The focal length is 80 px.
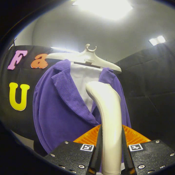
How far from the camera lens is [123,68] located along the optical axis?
88.3 centimetres

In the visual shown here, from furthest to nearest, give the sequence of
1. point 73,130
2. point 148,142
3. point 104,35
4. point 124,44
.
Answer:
point 124,44, point 104,35, point 73,130, point 148,142

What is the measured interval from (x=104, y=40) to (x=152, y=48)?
68.64 inches

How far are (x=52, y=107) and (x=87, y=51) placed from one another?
12.27 inches

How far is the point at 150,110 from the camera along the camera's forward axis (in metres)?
0.465

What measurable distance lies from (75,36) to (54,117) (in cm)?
235.2

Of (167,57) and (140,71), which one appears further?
(140,71)

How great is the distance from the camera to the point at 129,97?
2.281 ft

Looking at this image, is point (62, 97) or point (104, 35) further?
point (104, 35)

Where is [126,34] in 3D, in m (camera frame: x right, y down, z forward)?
(0.869, -1.666, 1.467)

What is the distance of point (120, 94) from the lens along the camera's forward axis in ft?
1.002

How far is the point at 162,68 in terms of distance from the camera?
42.5cm

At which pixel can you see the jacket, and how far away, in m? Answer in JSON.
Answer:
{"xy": [58, 116], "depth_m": 0.210}

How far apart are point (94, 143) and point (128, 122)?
11.22 inches

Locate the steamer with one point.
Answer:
(109,116)

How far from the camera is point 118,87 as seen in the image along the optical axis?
316 mm

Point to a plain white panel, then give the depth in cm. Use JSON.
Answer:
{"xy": [82, 77], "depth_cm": 28.8}

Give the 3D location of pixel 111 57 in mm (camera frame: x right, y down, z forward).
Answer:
(836, -1340, 2773)

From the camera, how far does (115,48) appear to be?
2.217m

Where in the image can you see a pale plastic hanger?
(86, 58)

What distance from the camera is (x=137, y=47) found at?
6.205 ft
